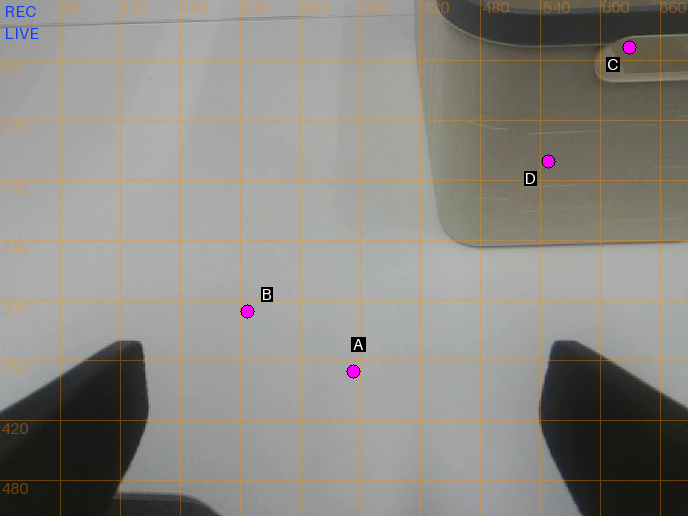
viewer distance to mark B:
41.1 cm
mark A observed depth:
37.7 cm
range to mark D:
36.9 cm
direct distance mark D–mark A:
16.2 cm
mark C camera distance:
31.6 cm
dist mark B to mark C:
25.6 cm
